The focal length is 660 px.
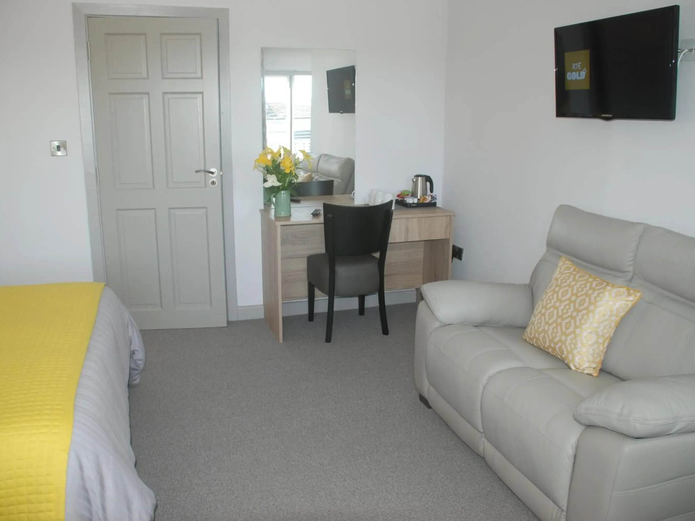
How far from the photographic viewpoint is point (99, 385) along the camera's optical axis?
2205mm

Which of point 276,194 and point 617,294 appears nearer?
point 617,294

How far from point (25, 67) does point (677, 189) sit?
360cm

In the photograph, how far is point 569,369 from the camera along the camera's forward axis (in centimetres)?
259

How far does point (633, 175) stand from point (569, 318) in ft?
2.62

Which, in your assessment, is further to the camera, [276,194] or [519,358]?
[276,194]

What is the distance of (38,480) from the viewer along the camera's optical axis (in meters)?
1.76

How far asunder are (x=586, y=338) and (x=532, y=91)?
167cm

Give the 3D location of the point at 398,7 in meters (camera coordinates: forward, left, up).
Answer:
(4.45, -0.34, 1.71)

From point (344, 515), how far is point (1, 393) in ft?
3.99

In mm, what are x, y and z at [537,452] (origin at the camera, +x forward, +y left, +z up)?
(2150, -619, -629)

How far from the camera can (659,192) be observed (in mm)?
2821

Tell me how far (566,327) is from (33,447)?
6.37 feet

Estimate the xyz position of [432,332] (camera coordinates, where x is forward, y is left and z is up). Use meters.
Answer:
(2.97, -0.38, -0.32)

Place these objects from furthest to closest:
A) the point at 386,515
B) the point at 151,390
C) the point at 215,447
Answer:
the point at 151,390 → the point at 215,447 → the point at 386,515

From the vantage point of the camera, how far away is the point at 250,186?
438 centimetres

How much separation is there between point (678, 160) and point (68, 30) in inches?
134

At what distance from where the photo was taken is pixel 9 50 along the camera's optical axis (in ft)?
12.7

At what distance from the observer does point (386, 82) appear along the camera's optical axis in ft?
14.9

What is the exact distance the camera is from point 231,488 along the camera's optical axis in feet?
8.30

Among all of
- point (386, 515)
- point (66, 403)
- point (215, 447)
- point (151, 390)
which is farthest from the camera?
point (151, 390)

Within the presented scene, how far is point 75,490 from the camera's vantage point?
71.3 inches

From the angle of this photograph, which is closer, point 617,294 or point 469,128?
point 617,294
